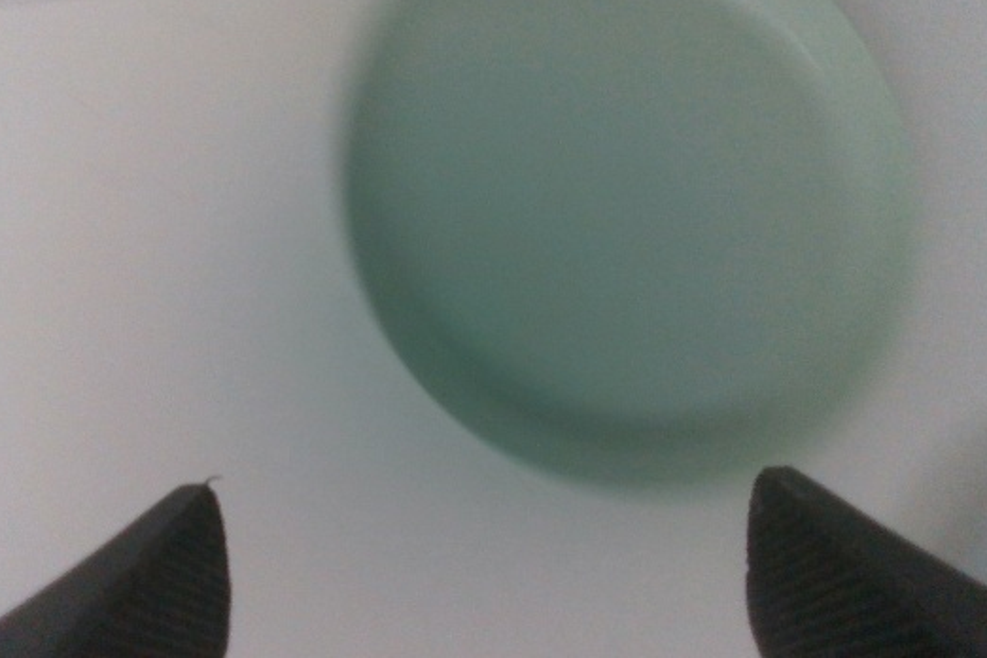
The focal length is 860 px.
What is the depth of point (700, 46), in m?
0.297
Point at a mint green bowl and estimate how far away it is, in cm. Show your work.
Pixel: (623, 212)
Edges: (348, 231), (908, 231)
Size in pixels = 908 - 348 = 560 px
Real size ≈ 19.4 cm
Distance from the camera = focal length * real size / size in pixels = 860 * 19.4 / 560 = 29.8 cm
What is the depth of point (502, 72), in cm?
28.7
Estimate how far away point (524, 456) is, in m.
0.272
